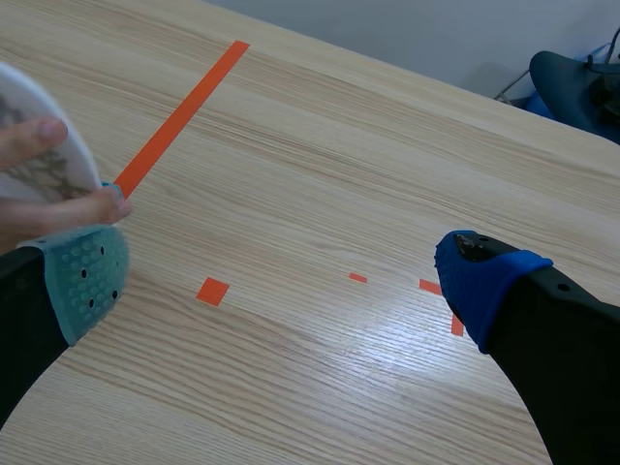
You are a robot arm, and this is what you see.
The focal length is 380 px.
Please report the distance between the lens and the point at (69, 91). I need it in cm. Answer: 37.8cm, roughly.
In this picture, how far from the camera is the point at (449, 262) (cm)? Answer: Estimated at 11.0cm.
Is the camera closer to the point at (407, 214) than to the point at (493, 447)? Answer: No.
